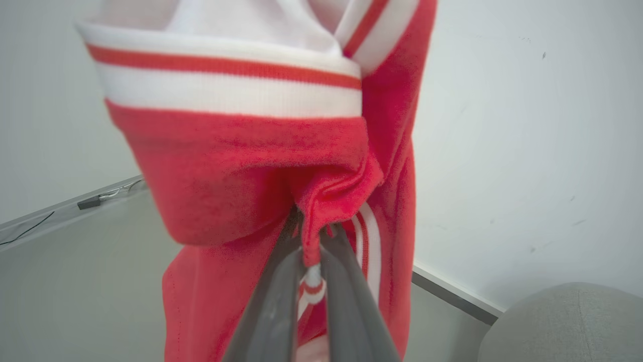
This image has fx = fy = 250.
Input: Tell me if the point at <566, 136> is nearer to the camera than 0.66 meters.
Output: Yep.
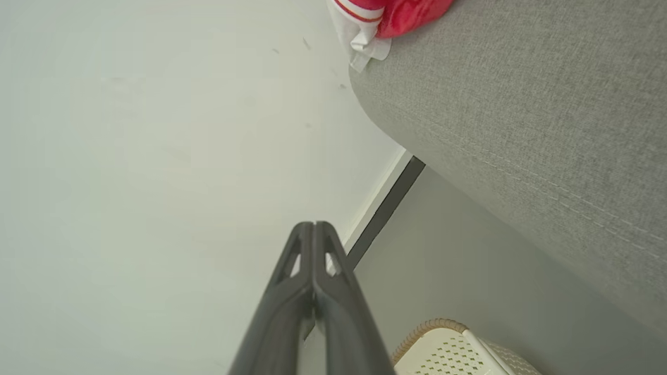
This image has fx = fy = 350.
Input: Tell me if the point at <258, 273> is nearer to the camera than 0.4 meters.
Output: Nope.
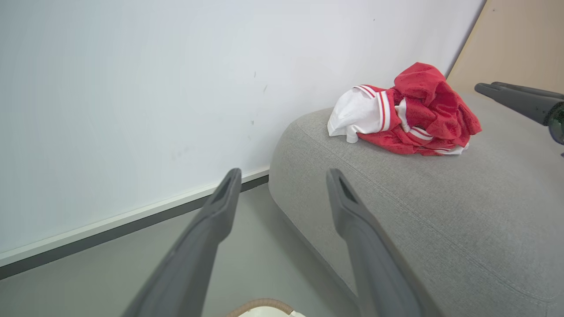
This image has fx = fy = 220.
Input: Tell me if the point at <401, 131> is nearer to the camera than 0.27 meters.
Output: Nope.
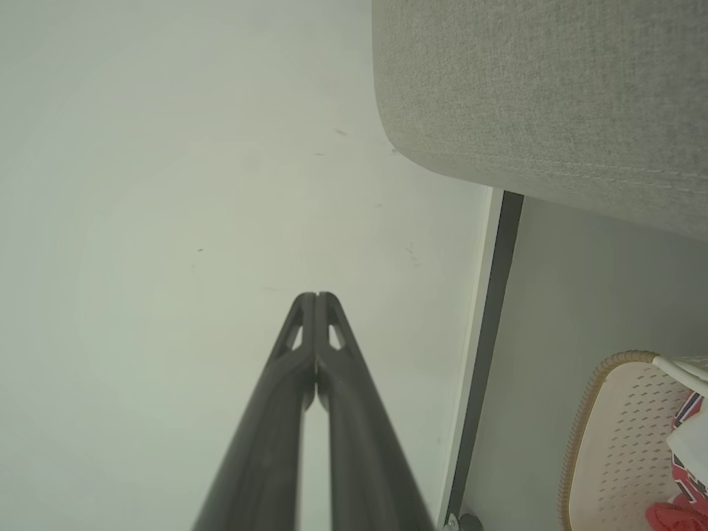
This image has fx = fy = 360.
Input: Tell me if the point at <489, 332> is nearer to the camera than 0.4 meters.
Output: Nope.
